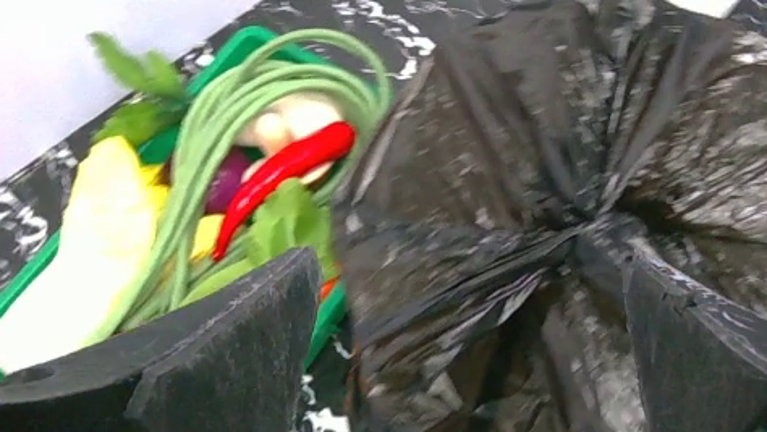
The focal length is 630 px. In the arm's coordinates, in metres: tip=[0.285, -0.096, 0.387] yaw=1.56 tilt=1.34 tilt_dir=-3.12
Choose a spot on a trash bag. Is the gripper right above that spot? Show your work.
Trash bag: at (599, 125)
Going straight down, the gripper lands at: (497, 356)
Gap right in the picture ~ 0.043 m
Gap up in the picture ~ 0.085 m
Picture right, in the arm's axes = (cos(yaw), sin(yaw)) = (cos(1.56), sin(1.56)) = (0.011, 1.000)
Picture up, in the arm's axes = (-sin(yaw), cos(yaw)) = (-1.000, 0.011)
Move = gap right * picture right + gap up * picture up = 0.043 * (0.011, 1.000) + 0.085 * (-1.000, 0.011) = (-0.085, 0.044) m
Target = tip + move = (0.285, -0.096) + (-0.085, 0.044) = (0.200, -0.052) m
Distance to move = sqrt((-0.085)**2 + 0.044**2) = 0.096 m
Lined up (within 0.02 m)? 0.096 >= 0.02, so no
